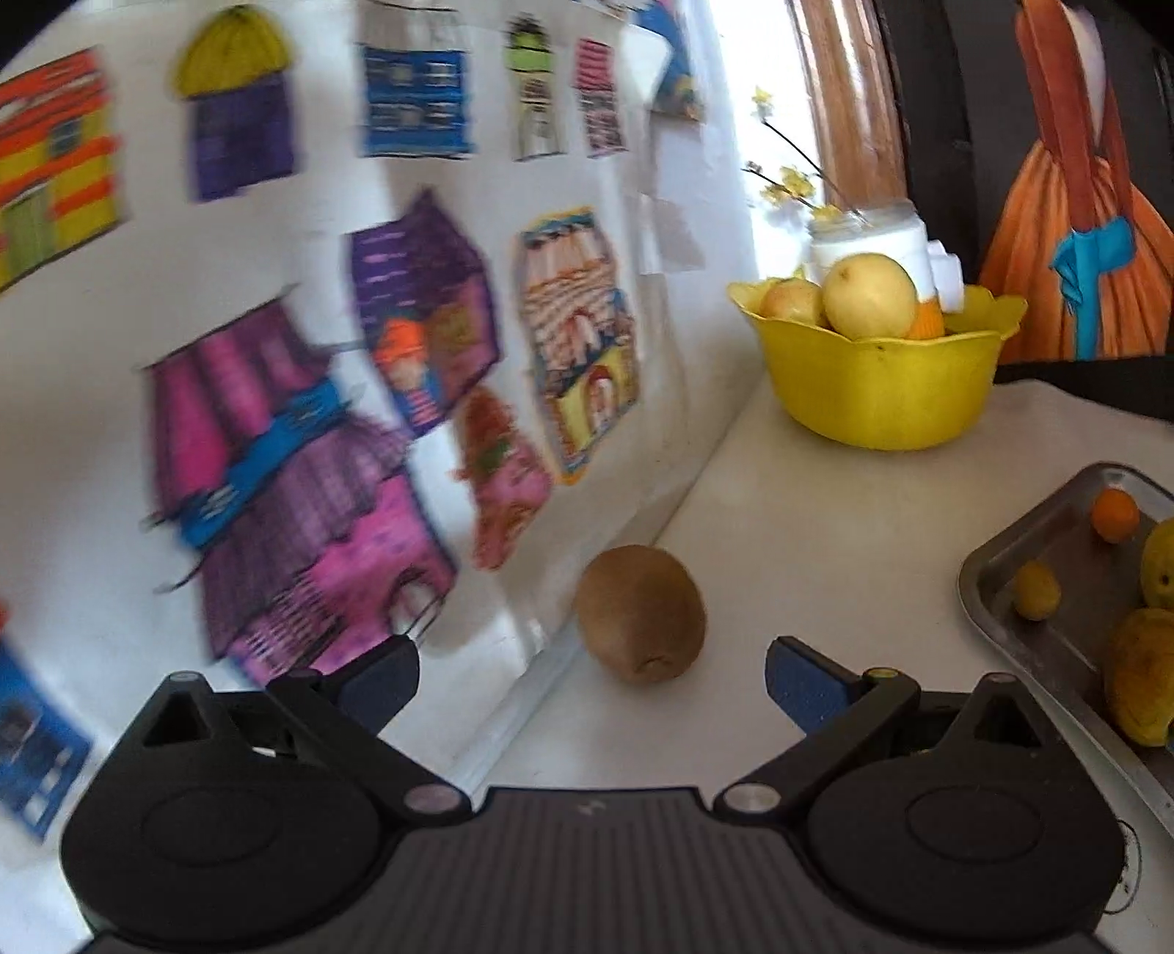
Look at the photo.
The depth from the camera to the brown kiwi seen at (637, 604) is 20.8 centimeters.
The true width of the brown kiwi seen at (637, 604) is 5.2 centimeters.
